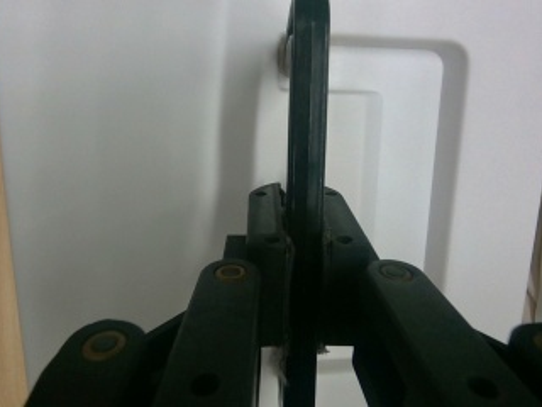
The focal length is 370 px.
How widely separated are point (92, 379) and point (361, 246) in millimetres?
56

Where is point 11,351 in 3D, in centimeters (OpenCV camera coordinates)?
(-22.8, 13.0, 31.1)

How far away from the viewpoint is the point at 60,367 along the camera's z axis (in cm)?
5.3

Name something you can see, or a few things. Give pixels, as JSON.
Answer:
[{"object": "lid", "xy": [136, 170]}, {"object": "handle", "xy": [309, 128]}]

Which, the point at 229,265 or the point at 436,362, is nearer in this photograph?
the point at 436,362

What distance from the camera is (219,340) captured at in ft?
0.19

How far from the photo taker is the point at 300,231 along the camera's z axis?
8.3 cm

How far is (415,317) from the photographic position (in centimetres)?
6.2

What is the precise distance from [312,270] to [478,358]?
0.04 metres

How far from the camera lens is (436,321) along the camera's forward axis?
0.06 meters

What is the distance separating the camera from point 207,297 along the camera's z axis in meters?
0.07

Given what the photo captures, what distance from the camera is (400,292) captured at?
69 millimetres

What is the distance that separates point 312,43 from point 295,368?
7.2cm

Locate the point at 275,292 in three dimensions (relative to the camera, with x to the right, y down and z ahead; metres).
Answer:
(0.001, 0.019, 0.079)

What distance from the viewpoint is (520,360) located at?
2.36 inches

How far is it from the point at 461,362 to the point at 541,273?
0.38m
